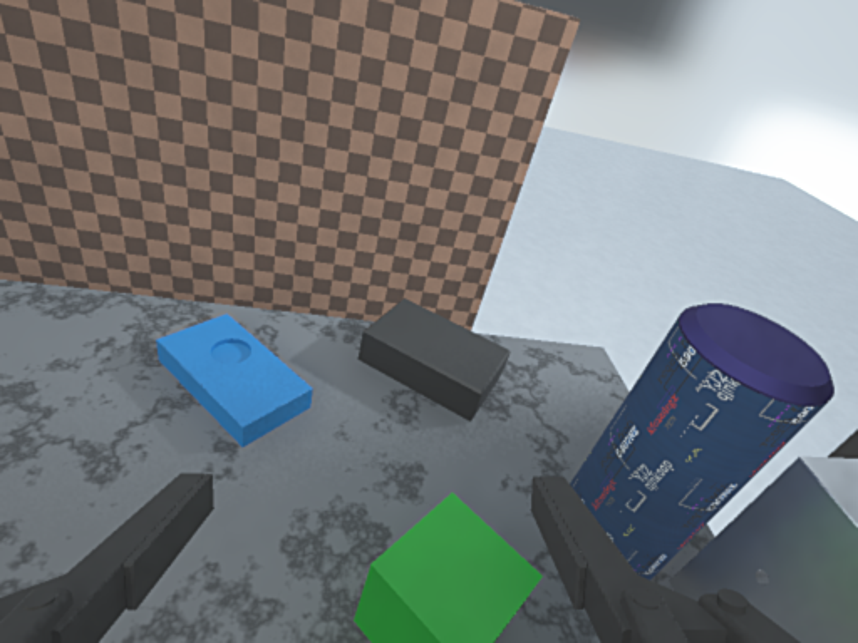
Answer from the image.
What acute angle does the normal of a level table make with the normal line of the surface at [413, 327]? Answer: 0°
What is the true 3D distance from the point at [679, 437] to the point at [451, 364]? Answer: 14 cm
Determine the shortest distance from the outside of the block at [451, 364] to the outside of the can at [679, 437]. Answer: 7 cm
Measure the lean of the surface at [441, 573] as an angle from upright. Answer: 90°
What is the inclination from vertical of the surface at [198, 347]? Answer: 90°
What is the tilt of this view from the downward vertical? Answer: 55°
